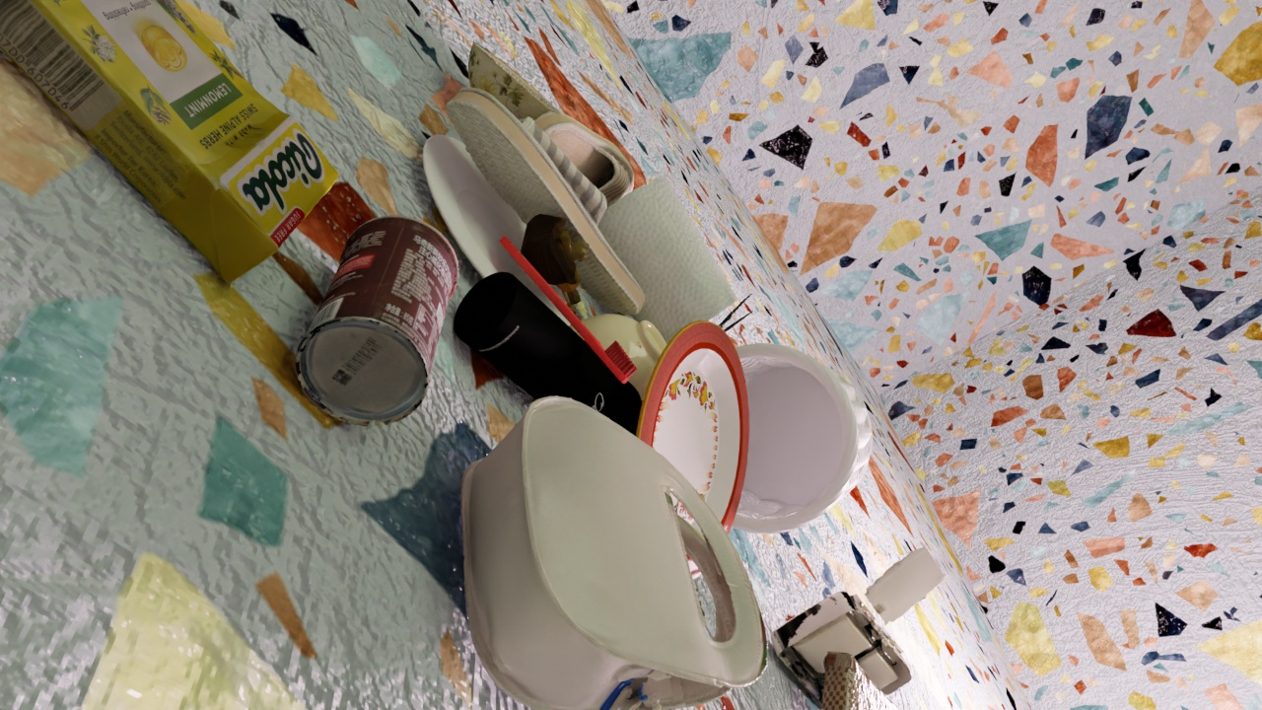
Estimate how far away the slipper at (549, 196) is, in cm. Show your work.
Edges: (455, 95), (641, 309)
Actual size across the view ≈ 26.5 cm
Size in the image = √((641 - 455)² + (309 - 95)²) = 284 px
Focal length ≈ 900 px
Distance = focal length × actual size / size in the image = 900 × 26.5 / 284 = 84.0 cm
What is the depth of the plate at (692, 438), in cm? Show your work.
Edges: (720, 326), (720, 523)
Actual size across the view ≈ 17.5 cm
Size in the image = 523 - 326 = 197 px
Distance = focal length × actual size / size in the image = 900 × 17.5 / 197 = 79.9 cm
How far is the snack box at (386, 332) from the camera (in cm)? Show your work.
Edges: (412, 219), (344, 421)
Actual size across the view ≈ 12.3 cm
Size in the image = √((412 - 344)² + (421 - 219)²) = 213 px
Distance = focal length × actual size / size in the image = 900 × 12.3 / 213 = 52.0 cm
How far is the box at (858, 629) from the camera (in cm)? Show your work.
Edges: (780, 661), (944, 575)
Actual size across the view ≈ 19.1 cm
Size in the image = √((944 - 780)² + (661 - 575)²) = 185 px
Distance = focal length × actual size / size in the image = 900 × 19.1 / 185 = 92.9 cm
